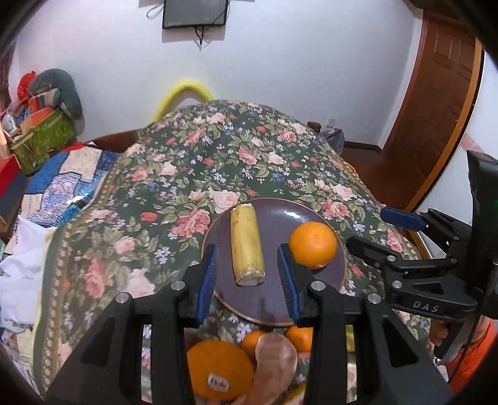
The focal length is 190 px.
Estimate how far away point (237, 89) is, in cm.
120.8
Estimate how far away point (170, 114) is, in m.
0.573
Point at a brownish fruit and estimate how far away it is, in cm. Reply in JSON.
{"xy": [275, 358], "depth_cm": 13.3}
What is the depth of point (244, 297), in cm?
20.0
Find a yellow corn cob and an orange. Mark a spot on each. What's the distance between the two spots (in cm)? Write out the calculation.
Yellow corn cob: pixel (246, 245), depth: about 22.2 cm
Orange: pixel (313, 245), depth: about 21.8 cm
Offset in the image plane: about 8.0 cm
Depth offset = 22.2 - 21.8 = 0.4 cm
Total distance = sqrt(offset in the image plane^2 + depth offset^2) = sqrt(8.0^2 + 0.4^2) = 8.0 cm
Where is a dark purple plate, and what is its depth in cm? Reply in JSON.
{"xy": [271, 299], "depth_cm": 20.6}
